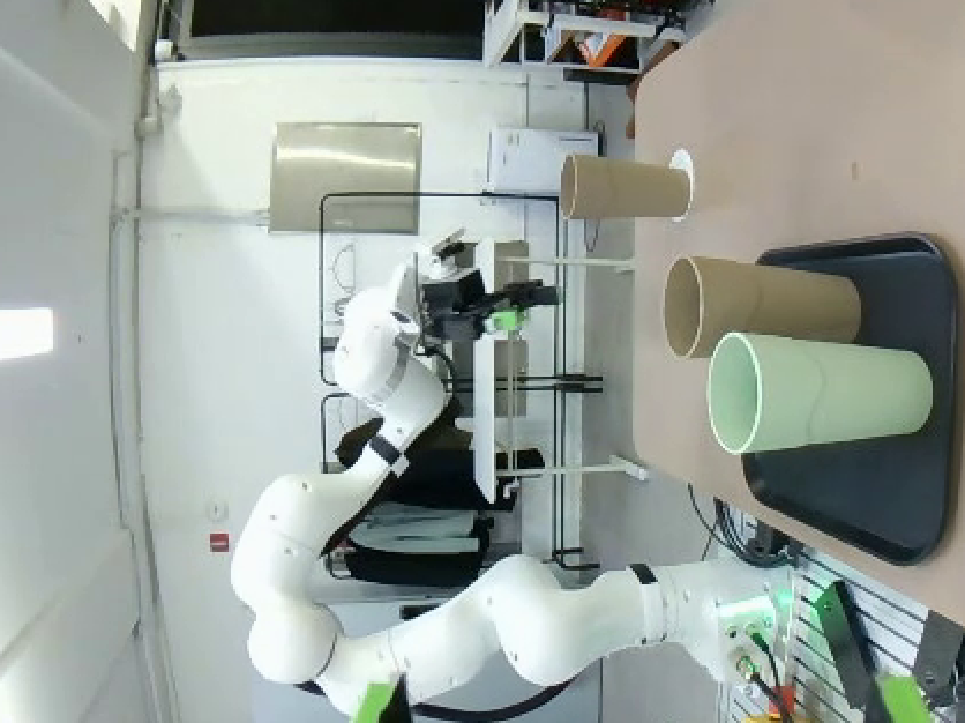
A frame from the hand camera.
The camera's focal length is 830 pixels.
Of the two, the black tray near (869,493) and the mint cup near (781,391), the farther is the black tray.
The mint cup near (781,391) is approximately 7.2 cm in width.
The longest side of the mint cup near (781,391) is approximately 17.6 cm.
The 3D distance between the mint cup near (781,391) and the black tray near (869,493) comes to 19.8 cm.
